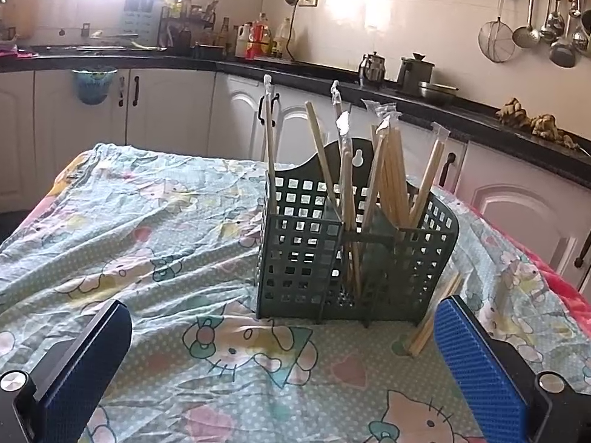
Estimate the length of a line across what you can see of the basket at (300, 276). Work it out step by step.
Physical size ≈ 17.4 cm
Edges: (353, 319), (367, 140)
Size in pixels = sqrt((367 - 353)^2 + (319 - 140)^2) = 180 px
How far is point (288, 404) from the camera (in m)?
0.243
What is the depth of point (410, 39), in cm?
143.3
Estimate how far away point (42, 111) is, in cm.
122.2
